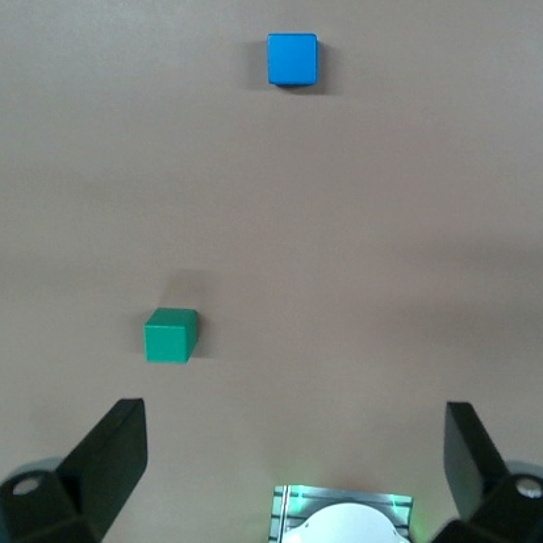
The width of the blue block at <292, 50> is 5.0 cm.
